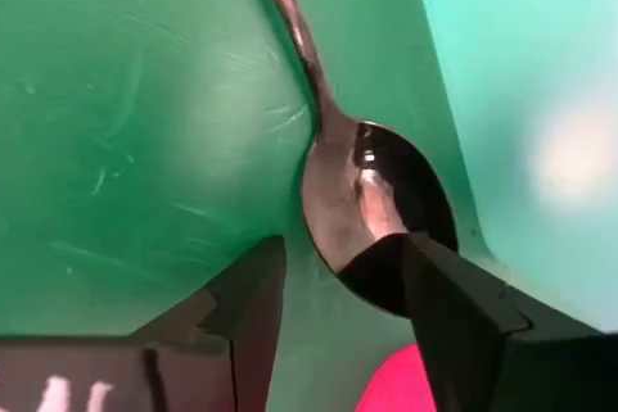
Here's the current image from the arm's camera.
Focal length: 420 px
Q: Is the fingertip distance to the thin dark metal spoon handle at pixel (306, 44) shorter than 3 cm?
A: no
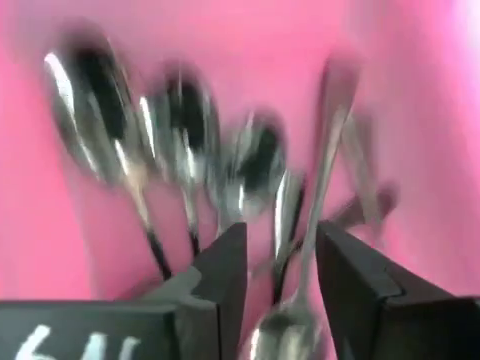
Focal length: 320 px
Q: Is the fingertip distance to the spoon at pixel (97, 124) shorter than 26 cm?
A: yes
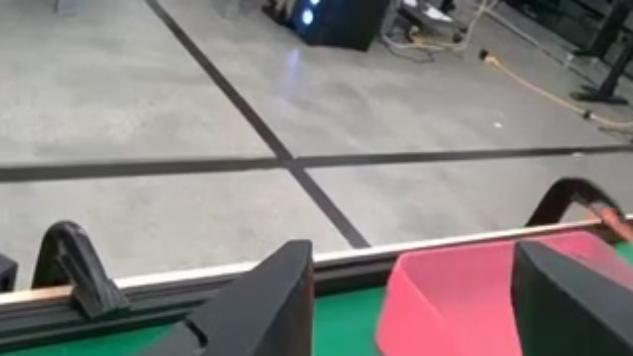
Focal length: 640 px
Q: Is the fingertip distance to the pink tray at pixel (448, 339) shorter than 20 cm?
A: no
